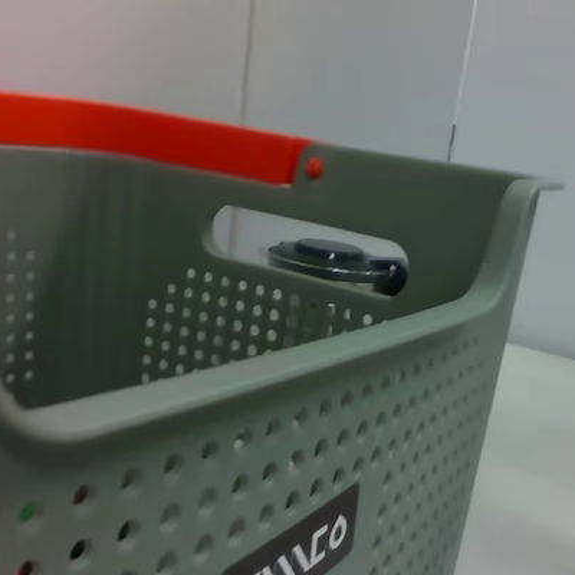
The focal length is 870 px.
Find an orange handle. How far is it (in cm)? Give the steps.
Position in the image: (99, 128)
Edge pixels: (92, 150), (97, 103)
Span in pixels = sqrt((97 - 92)^2 + (150 - 103)^2) = 47 px
Physical span: about 2.3 cm
Depth = focal length * physical span / span in pixels = 870 * 2.3 / 47 = 42.6 cm
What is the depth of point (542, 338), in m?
0.92
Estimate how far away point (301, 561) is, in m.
0.21
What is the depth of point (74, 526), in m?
0.14
